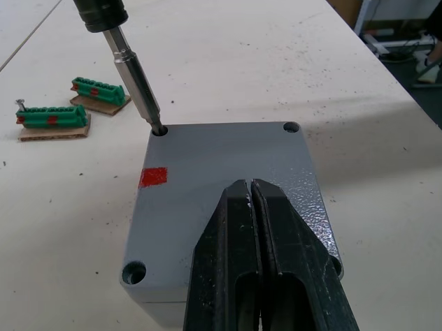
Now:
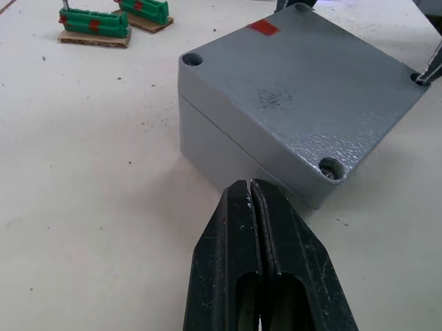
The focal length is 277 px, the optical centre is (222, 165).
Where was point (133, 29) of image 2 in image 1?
[92, 114]
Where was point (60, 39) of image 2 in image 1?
[20, 138]
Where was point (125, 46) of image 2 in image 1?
[85, 135]
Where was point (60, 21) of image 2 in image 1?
[18, 122]
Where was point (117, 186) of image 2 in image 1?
[84, 302]
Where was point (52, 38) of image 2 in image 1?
[12, 137]
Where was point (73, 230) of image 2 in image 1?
out of view
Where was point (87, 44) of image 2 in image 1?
[47, 139]
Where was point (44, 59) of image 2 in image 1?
[4, 163]
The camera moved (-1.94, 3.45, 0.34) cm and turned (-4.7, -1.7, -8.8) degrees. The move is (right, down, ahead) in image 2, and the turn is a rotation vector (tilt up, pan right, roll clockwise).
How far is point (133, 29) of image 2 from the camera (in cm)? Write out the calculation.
Match in image 1: (92, 114)
Lens distortion: small
Without the rotation = (92, 114) rotated by (4.7, 1.7, 8.8) degrees = (110, 72)
Parallax in y = 72 − 29 = 43 px
Pixels from centre = 72 − 165 = -93 px
Depth = (focal length × move down − pixels from centre × move ahead) ÷ parallax = (277 × 3.45 − (-93) × 0.34) ÷ 43 = (955.65 − (-31.62)) ÷ 43 = 987.27 ÷ 43 = 23.0 cm
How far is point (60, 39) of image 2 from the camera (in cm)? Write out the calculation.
Match in image 1: (20, 138)
Lens distortion: small
Without the rotation = (20, 138) rotated by (4.7, 1.7, 8.8) degrees = (37, 86)
Parallax in y = 86 − 39 = 47 px
Pixels from centre = 86 − 165 = -79 px
Depth = (focal length × move down − pixels from centre × move ahead) ÷ parallax = (277 × 3.45 − (-79) × 0.34) ÷ 47 = (955.65 − (-26.86)) ÷ 47 = 982.51 ÷ 47 = 20.9 cm
